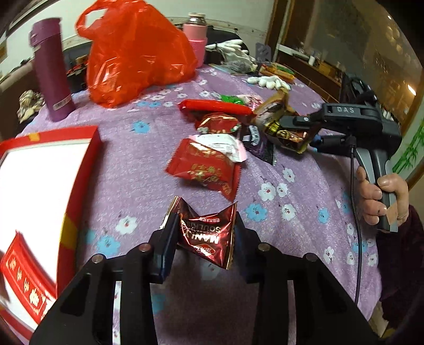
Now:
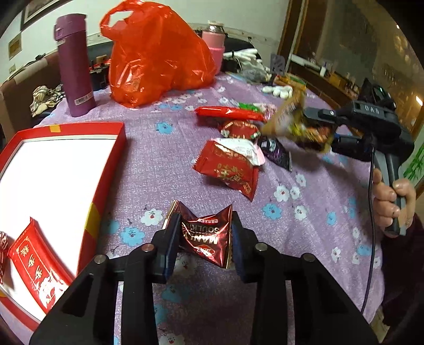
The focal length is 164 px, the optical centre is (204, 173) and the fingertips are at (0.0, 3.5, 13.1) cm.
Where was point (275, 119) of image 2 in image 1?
[258, 115]
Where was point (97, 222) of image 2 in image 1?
[74, 232]
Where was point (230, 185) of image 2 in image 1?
[208, 186]
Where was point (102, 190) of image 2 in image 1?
[76, 199]
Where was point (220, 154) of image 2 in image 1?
[195, 153]
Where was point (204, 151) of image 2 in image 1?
[178, 151]
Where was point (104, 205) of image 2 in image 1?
[79, 214]
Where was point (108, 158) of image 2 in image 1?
[81, 164]
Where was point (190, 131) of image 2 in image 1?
[167, 128]
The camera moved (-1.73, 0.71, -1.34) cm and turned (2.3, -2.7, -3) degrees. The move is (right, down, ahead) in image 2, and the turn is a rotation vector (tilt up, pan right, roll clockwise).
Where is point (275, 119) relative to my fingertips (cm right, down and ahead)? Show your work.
Same point in image 1: (258, 115)
Lens distortion: too large to triangulate
Depth ≈ 18.8 cm
Right of the camera ≈ 9.3 cm
Down from the camera ≈ -6.9 cm
Offset = (right, down, depth) - fingertips = (9.3, -6.9, 18.8) - (0.0, 3.5, 13.1) = (9.3, -10.4, 5.7) cm
Between the fingers? no
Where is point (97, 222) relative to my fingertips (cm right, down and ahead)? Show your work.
Same point in image 1: (74, 232)
Lens distortion: too large to triangulate
Depth ≈ 12.1 cm
Right of the camera ≈ -9.6 cm
Down from the camera ≈ 4.4 cm
Offset = (right, down, depth) - fingertips = (-9.6, 4.4, 12.1) - (0.0, 3.5, 13.1) = (-9.6, 0.9, -1.0) cm
Between the fingers? no
